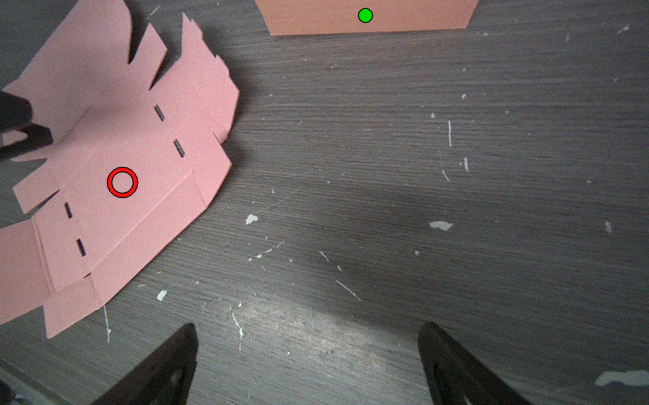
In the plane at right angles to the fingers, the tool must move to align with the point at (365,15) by 42 millimeters right and 127 millimeters up.
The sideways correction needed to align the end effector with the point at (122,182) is 184 millimeters left.
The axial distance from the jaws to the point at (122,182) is 152 millimeters.
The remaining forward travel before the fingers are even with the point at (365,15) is 136 millimeters.
